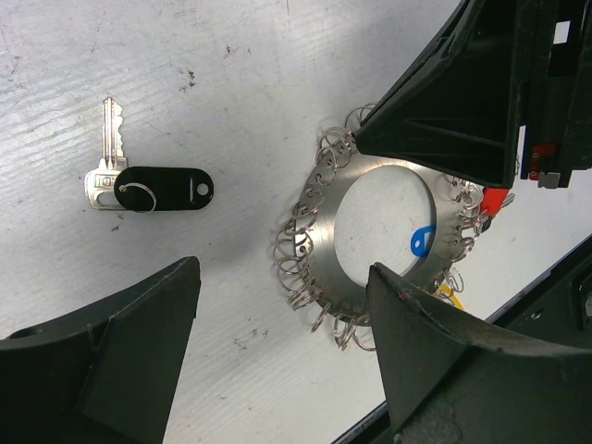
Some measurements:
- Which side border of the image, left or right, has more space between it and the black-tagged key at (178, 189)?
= right
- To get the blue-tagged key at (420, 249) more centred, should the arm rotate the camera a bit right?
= yes
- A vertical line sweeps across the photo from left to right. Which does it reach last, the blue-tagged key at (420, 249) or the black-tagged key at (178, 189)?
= the blue-tagged key
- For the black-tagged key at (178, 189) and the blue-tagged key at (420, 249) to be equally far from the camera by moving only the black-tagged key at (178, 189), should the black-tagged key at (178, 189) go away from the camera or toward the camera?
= away from the camera
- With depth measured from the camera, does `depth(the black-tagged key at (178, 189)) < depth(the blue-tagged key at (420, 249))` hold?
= yes
